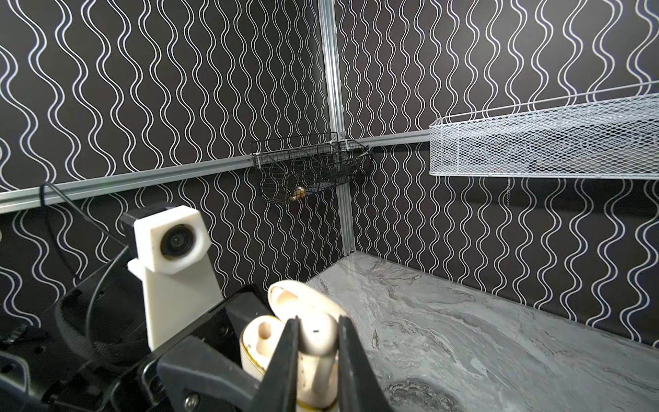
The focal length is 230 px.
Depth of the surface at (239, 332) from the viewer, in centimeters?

16

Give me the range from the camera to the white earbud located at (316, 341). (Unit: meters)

0.08

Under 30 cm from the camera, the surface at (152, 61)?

No.

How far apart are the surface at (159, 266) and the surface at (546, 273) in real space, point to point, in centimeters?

74

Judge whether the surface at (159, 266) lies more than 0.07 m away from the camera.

Yes.

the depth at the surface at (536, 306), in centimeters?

55

